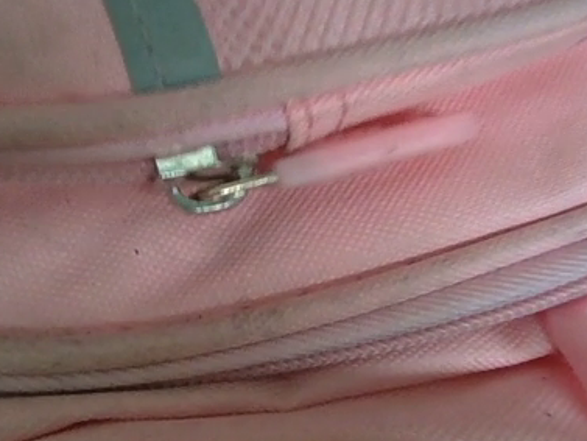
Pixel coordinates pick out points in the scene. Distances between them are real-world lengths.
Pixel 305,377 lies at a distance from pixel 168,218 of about 1.0 inches.
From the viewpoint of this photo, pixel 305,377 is 3.0 inches away.
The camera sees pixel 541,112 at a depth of 3.1 inches.
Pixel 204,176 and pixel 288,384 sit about 1.1 inches from each other.
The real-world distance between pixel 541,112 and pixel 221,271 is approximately 1.8 inches.
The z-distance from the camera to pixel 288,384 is 3.0 inches.
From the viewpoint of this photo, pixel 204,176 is 2.7 inches away.
